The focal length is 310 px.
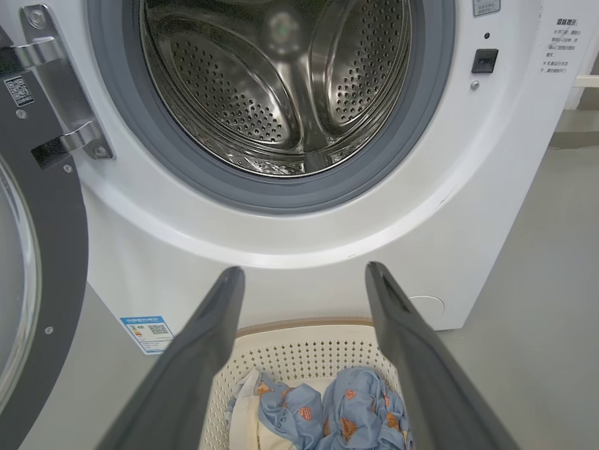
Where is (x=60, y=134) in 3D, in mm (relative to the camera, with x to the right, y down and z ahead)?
(-206, -78, 268)

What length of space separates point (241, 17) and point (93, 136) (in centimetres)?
37.9

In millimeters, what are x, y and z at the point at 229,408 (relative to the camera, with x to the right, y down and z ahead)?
(-97, 258, 440)

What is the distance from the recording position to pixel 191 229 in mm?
394

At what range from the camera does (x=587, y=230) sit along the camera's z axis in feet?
2.454

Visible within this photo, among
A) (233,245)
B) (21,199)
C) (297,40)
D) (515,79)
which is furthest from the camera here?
(297,40)

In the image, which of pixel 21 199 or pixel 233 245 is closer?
pixel 21 199

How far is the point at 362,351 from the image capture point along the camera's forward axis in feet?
1.551

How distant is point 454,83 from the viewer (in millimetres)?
293

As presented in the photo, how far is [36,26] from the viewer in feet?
0.804

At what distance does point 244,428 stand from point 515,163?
467 millimetres

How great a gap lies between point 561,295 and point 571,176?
598 mm

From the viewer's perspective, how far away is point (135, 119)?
0.304m

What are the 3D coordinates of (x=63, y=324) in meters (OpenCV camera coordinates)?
(-0.214, 0.090, 0.285)

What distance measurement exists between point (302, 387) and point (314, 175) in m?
0.306

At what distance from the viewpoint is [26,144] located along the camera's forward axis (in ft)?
0.778

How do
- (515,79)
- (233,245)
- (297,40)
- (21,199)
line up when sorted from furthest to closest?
(297,40), (233,245), (515,79), (21,199)

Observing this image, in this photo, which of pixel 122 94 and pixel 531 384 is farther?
pixel 531 384

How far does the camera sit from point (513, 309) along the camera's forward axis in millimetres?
581

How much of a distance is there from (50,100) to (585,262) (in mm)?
980

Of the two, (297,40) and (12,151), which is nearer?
(12,151)

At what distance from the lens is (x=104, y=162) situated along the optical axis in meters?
0.330

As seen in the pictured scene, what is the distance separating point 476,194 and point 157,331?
19.80 inches
